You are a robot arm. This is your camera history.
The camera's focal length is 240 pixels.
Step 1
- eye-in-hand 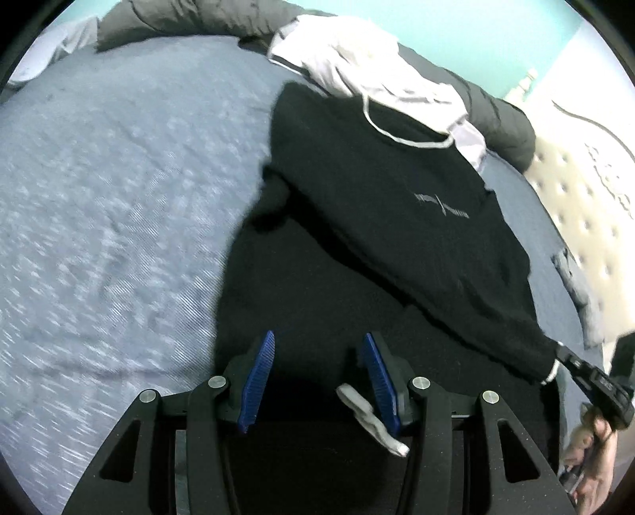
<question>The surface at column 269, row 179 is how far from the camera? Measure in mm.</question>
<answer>173</answer>
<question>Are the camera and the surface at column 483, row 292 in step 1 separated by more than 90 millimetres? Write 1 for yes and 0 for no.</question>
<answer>1</answer>
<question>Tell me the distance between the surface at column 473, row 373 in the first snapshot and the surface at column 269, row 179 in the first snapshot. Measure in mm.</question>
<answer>235</answer>
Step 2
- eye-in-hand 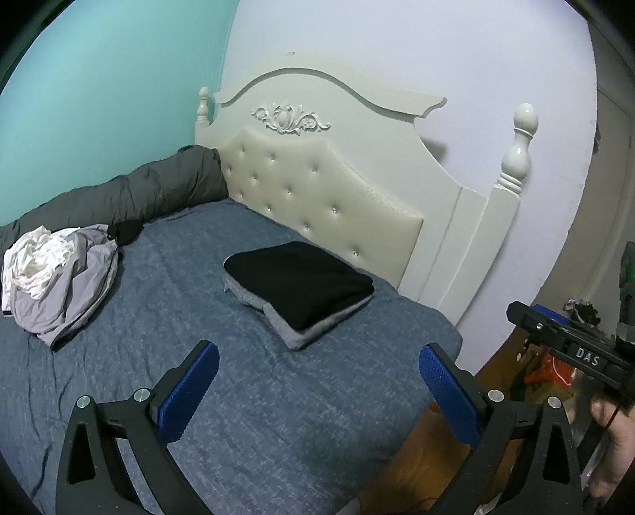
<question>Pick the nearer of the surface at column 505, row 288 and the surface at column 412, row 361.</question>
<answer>surface at column 412, row 361</answer>
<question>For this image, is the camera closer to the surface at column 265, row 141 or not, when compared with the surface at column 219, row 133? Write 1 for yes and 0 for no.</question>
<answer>1</answer>
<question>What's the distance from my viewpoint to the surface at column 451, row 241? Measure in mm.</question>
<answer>519</answer>
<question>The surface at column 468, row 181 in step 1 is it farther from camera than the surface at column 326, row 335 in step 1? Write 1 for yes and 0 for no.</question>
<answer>1</answer>
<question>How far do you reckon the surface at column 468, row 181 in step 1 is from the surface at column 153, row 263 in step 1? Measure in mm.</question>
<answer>423</answer>
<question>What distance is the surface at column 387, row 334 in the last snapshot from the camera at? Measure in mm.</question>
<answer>503</answer>
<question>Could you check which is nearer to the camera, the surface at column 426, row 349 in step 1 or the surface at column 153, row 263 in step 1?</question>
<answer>surface at column 153, row 263 in step 1</answer>
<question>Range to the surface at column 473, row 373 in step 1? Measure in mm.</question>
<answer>169</answer>
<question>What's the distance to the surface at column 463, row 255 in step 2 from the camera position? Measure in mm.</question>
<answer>506</answer>
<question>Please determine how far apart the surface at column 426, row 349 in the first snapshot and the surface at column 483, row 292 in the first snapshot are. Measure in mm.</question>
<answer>97</answer>
